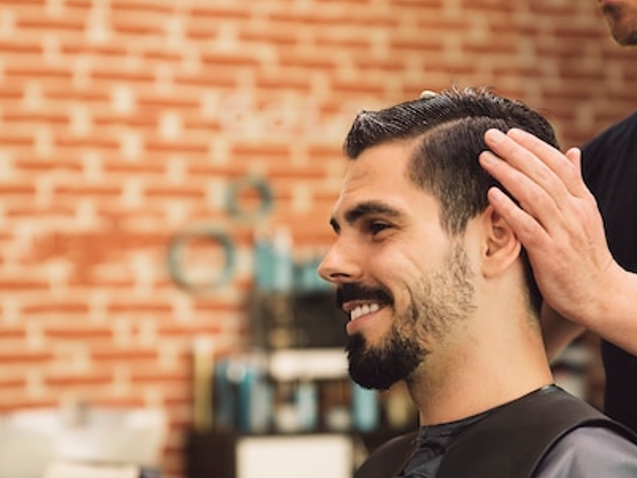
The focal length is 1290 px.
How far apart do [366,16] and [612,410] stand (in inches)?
160

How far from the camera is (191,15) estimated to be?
5.43 metres

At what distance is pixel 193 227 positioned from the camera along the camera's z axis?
535 cm

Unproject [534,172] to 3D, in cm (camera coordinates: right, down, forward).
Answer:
(25, -8, 147)

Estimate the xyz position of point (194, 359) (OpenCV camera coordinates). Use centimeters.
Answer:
(-51, 50, 532)

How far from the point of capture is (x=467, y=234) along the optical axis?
164cm

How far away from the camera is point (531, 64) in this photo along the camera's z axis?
19.4 feet

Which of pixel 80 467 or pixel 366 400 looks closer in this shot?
pixel 80 467

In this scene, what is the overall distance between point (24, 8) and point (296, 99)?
3.87 ft

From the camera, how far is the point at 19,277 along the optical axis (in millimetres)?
5128

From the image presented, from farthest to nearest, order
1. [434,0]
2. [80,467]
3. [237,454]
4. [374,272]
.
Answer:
[434,0], [237,454], [80,467], [374,272]

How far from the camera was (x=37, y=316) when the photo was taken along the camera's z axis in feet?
16.9

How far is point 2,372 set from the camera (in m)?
5.11

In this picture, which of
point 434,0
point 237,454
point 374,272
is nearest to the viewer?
point 374,272

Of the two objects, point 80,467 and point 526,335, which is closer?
point 526,335

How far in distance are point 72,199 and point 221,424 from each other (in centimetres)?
109

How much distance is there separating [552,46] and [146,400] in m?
2.45

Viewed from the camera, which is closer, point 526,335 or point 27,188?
point 526,335

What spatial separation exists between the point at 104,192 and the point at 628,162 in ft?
12.0

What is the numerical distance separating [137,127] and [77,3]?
56 cm

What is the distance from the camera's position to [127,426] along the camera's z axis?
14.0 feet

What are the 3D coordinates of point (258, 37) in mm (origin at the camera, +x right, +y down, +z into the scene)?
(-258, -864, 5516)

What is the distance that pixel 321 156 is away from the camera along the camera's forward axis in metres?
5.57
